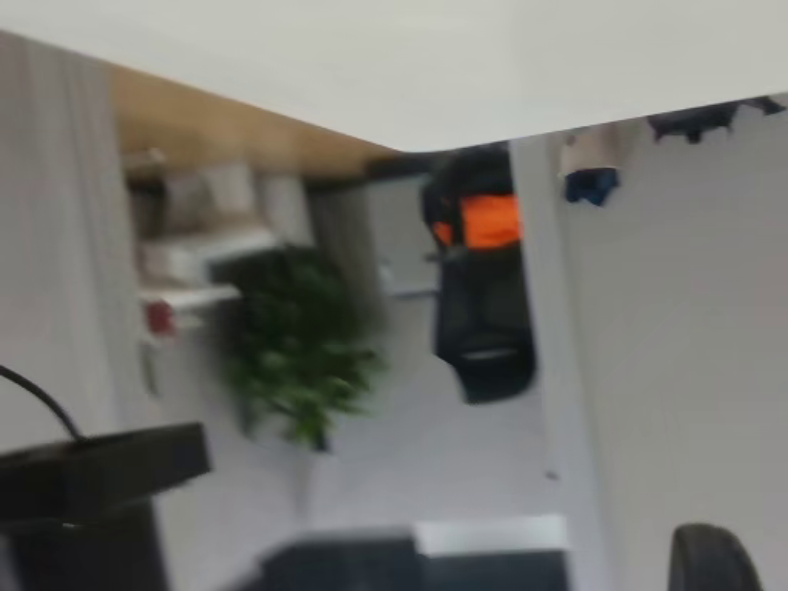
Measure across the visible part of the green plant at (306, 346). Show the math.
True size ≈ 71.1 cm
Opposite edges: (229, 370), (366, 329)
Size in the image = √((366 − 229)² + (370 − 329)²) = 143 px
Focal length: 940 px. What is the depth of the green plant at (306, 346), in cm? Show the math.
Depth = focal length × true size / size in the image = 940 × 71.1 / 143 = 467.4 cm
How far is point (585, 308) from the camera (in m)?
1.50
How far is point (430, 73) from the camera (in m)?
0.45
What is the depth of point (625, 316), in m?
1.47
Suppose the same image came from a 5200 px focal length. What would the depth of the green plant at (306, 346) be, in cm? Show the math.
Depth = focal length × true size / size in the image = 5200 × 71.1 / 143 = 2585.5 cm
